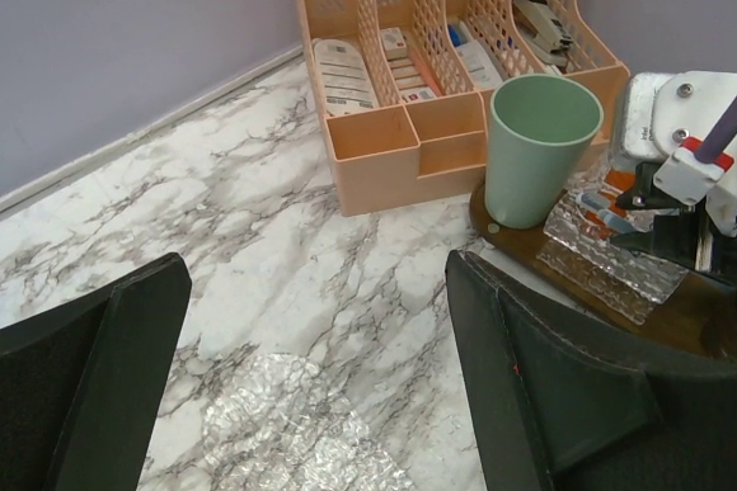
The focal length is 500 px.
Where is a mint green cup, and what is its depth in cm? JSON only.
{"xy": [541, 150], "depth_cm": 37.7}
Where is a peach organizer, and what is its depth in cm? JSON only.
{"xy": [437, 42], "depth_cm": 61.9}
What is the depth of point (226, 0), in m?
0.642
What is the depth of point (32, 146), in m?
0.591
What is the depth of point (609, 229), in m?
0.372
